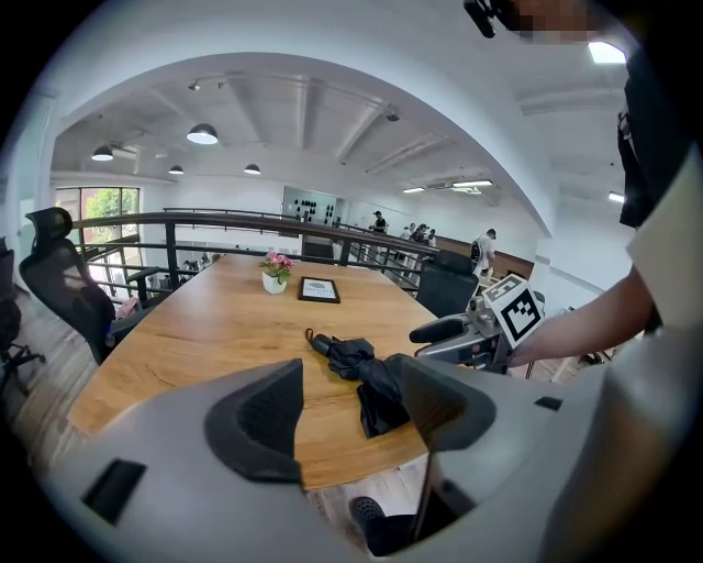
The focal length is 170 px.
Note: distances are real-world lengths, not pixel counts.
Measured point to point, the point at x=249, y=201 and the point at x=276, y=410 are 6.62 metres apart.
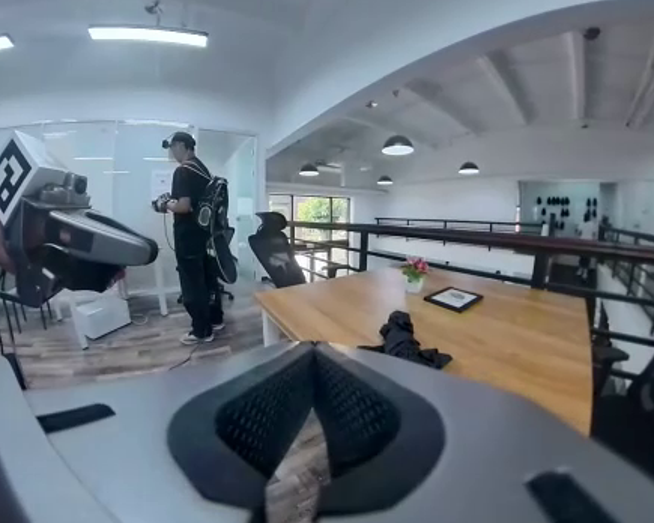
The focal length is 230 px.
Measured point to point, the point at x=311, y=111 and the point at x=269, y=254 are 1.74 metres apart.
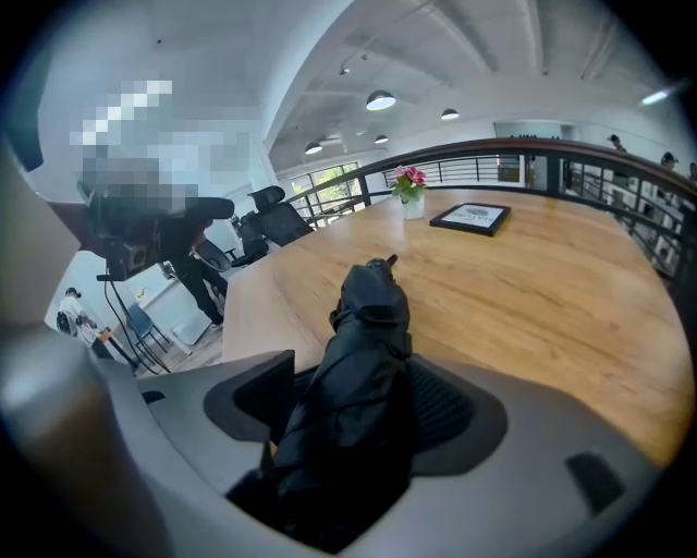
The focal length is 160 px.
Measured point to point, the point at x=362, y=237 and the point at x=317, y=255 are 0.13 metres apart.
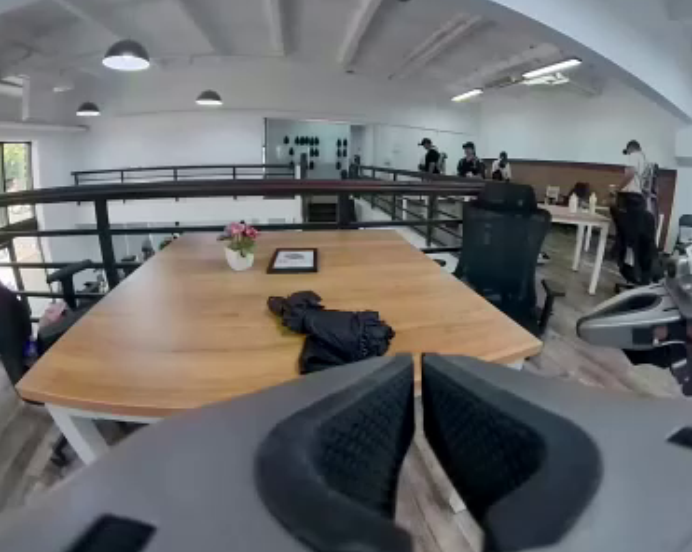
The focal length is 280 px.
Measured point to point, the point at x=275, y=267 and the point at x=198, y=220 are 5.80 metres apart.
